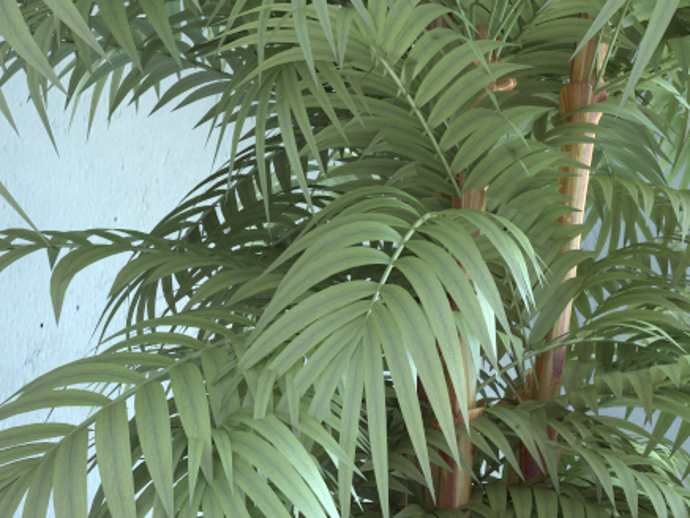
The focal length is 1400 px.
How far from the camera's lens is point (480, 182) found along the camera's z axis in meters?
1.02

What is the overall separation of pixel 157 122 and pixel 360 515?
114 cm

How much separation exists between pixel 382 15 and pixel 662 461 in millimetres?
617

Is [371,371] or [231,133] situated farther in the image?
[231,133]

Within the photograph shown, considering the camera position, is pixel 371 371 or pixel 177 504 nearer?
pixel 177 504

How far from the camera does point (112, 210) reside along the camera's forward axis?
82.3 inches

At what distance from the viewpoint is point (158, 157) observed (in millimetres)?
2138

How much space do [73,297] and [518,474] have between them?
1104mm

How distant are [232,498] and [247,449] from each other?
0.12ft

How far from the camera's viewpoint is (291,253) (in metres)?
0.85

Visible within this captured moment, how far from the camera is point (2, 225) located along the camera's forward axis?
1986 mm

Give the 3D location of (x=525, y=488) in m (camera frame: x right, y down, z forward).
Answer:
(0.13, 0.17, 1.02)

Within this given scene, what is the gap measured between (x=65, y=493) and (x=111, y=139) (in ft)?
4.71

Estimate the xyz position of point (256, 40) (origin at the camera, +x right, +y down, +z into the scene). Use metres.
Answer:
(-0.05, -0.13, 0.86)

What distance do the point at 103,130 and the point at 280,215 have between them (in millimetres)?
980

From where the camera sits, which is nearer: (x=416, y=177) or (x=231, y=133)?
(x=416, y=177)

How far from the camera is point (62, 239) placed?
1030mm

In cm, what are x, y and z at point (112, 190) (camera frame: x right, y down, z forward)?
(-35, -10, 209)

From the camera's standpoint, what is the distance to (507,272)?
1.06 m

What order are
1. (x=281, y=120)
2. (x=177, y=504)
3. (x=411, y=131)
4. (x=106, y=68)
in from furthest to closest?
(x=106, y=68) > (x=411, y=131) > (x=281, y=120) > (x=177, y=504)

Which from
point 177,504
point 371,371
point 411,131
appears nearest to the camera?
point 177,504

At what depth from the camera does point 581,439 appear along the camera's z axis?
3.31 feet

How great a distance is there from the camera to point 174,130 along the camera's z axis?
7.07 feet
